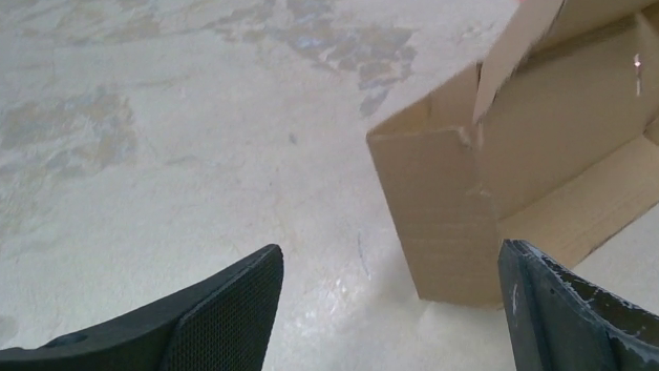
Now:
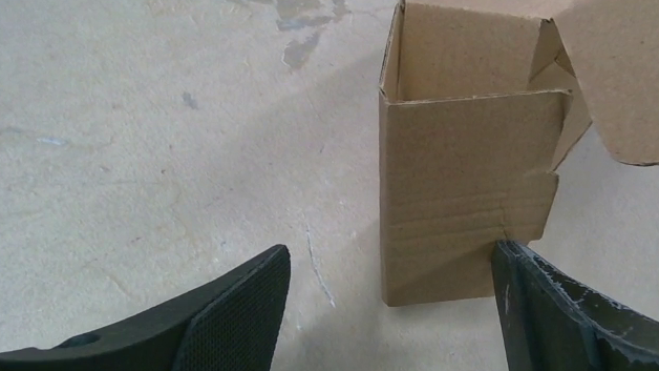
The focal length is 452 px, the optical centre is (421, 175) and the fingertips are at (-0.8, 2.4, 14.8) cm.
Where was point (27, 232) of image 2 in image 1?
[193, 216]
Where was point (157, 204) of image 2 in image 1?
[265, 204]
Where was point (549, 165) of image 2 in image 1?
[477, 187]
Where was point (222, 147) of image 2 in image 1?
[310, 169]
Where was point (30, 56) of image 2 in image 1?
[205, 113]
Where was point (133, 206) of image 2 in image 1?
[251, 204]
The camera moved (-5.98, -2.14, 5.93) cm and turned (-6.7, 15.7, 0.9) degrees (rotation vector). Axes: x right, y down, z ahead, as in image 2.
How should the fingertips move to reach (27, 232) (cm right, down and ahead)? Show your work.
Match in image 1: (193, 216)
Lens distortion: small
Corrected for the turn = (193, 216) rotated by (6.7, -15.7, -0.9) degrees = (9, 171)
Disparity in y = 171 - 232 = -61 px
Pixels from centre = 171 - 175 = -4 px
Depth = (focal length × move down - pixels from centre × move ahead) / disparity = (452 × (-2.14) - (-4) × 5.93) / (-61) = (-967.28 - (-23.72)) / (-61) = -943.56 / (-61) = 15.5 cm
Right of the camera ≈ -13.7 cm
Down from the camera ≈ 2.0 cm
Offset = (right, down, depth) - fingertips = (-13.7, 2.0, 15.5) - (-0.8, 2.4, 14.8) = (-12.9, -0.4, 0.7) cm
Would closing now pinch that exact spot? no
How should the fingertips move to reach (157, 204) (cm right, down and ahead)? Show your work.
Match in image 1: (265, 204)
Lens distortion: small
Corrected for the turn = (265, 204) rotated by (6.7, -15.7, -0.9) degrees = (108, 155)
Disparity in x = 108 - 157 = -49 px
Pixels from centre = 108 - 421 = -313 px
Depth = (focal length × move right - pixels from centre × move ahead) / disparity = (452 × (-5.98) - (-313) × 5.93) / (-49) = (-2702.96 - (-1856.09)) / (-49) = -846.87 / (-49) = 17.3 cm
Right of the camera = (x - centre x) × depth / focal length = (157 - 421) × 17.3 / 452 = -10.1 cm
Down from the camera = (y - centre y) × depth / focal length = (204 - 175) × 17.3 / 452 = 1.1 cm
Offset = (right, down, depth) - fingertips = (-10.1, 1.1, 17.3) - (-0.8, 2.4, 14.8) = (-9.3, -1.3, 2.5) cm
Would closing now pinch that exact spot? no
